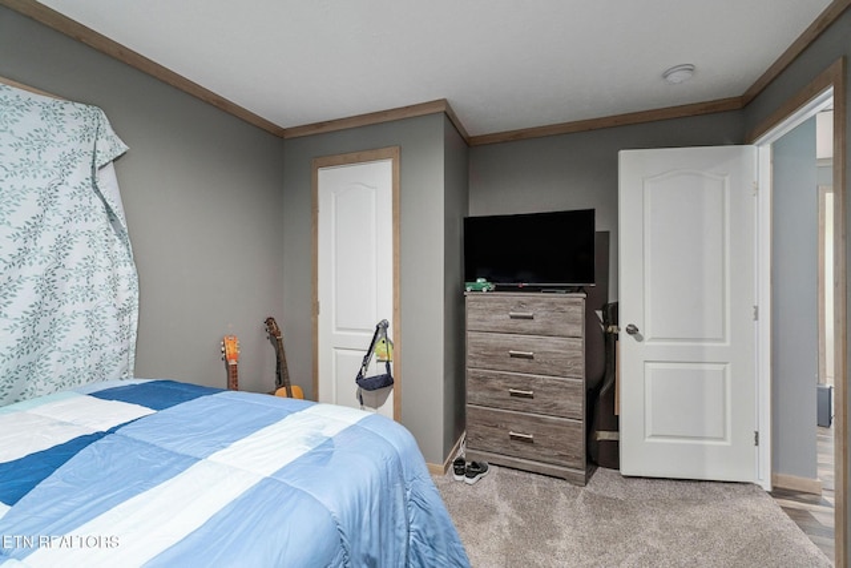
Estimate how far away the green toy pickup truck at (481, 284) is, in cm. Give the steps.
Endpoints: (464, 285), (494, 285)
Physical size ≈ 22.0 cm
Apparent size = 494 − 464 = 30 px
Focal length ≈ 370 px
Depth = focal length × physical size ÷ apparent size = 370 × 22.0 ÷ 30 = 271.3 cm
